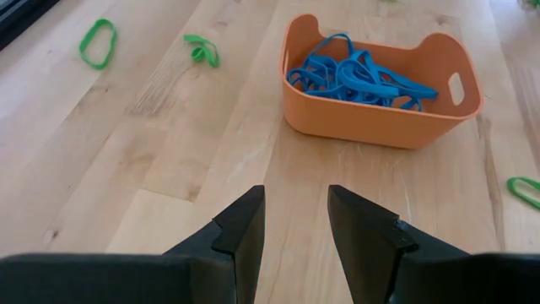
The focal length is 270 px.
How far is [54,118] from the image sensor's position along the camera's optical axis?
0.796ft

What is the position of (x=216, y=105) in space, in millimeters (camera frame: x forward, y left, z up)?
(261, 53, 47)

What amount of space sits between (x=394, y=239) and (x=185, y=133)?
0.695 ft

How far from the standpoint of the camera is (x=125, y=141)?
0.771 feet

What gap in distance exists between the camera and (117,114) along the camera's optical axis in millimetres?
249

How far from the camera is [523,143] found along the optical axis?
0.26 m

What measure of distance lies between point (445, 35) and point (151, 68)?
0.922ft

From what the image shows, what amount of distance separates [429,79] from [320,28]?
0.466 ft

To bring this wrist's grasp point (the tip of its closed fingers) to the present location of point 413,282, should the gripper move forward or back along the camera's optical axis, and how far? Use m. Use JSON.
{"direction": "back", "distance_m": 0.056}

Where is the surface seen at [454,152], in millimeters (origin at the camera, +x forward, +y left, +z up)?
(249, -167, 2)

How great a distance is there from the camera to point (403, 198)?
0.731ft

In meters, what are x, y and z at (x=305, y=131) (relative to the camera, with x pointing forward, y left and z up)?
(0.240, -0.029, 0.020)

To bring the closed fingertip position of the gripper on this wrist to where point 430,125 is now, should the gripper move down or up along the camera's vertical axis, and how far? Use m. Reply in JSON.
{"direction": "up", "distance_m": 0.041}

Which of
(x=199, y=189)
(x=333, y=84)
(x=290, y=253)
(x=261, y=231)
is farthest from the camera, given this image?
(x=333, y=84)

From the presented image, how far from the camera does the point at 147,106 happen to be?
255mm

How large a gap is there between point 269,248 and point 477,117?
0.802 feet

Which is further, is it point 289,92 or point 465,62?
point 465,62

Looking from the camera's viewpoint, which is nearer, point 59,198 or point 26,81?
point 59,198

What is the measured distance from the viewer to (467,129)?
26.3cm

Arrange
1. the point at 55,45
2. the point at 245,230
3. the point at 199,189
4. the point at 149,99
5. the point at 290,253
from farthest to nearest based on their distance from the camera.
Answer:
the point at 55,45
the point at 149,99
the point at 199,189
the point at 290,253
the point at 245,230

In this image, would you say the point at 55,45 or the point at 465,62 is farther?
the point at 55,45

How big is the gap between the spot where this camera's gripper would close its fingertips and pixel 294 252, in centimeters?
10.1

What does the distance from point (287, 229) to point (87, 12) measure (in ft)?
1.12

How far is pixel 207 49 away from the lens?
0.963 ft

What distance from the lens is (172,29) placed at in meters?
0.31

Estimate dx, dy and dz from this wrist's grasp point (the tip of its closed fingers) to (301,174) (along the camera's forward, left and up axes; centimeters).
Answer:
(11.9, -1.4, 0.3)

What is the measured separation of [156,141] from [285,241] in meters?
0.14
